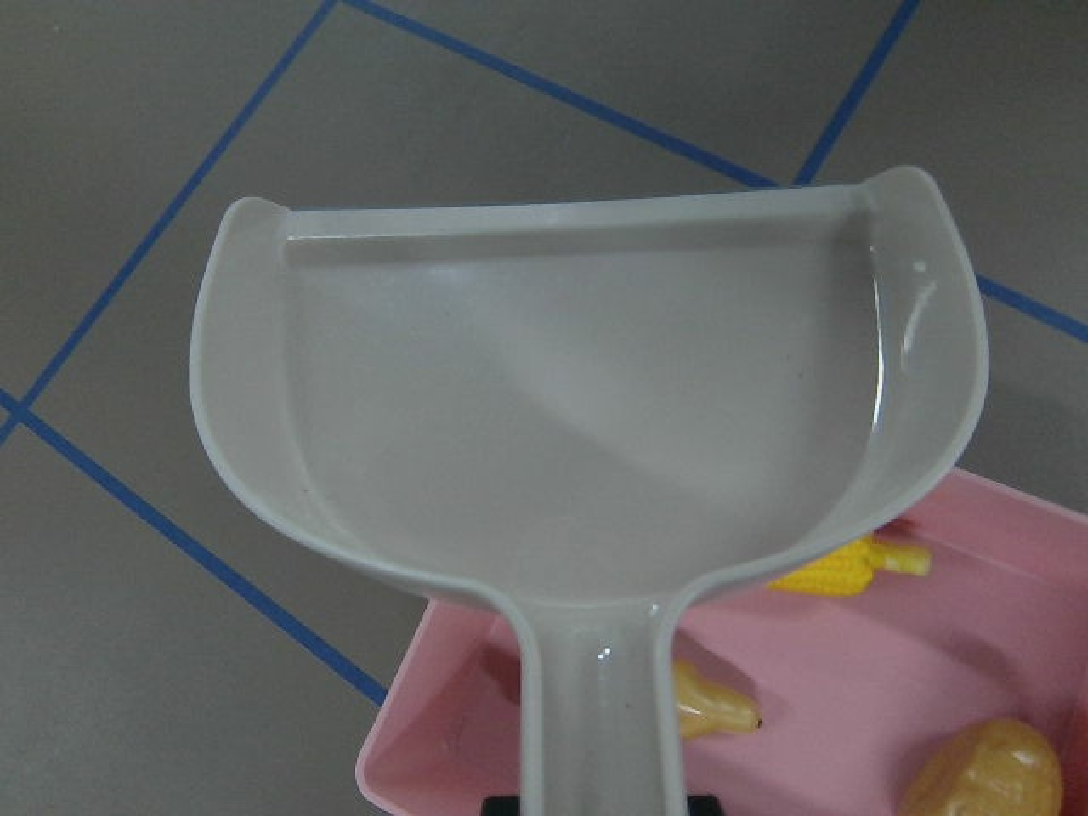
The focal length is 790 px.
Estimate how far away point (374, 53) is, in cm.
60.3
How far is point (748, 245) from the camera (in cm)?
26.0
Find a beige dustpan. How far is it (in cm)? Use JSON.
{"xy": [578, 410], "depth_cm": 24.8}
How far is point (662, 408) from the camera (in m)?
0.245
